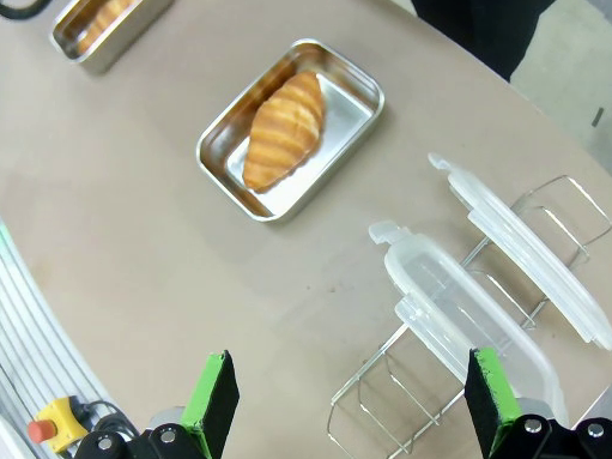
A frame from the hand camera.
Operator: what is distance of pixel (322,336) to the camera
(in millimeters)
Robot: About 439 mm from the camera.
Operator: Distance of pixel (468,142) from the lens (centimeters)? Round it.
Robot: Around 44 cm.
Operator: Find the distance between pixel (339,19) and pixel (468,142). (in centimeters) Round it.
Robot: It comes to 22 cm.
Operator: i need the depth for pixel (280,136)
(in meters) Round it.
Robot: Roughly 0.44 m.
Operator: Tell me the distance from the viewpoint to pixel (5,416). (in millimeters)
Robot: Close to 665 mm.
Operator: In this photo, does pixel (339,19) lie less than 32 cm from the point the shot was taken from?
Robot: no
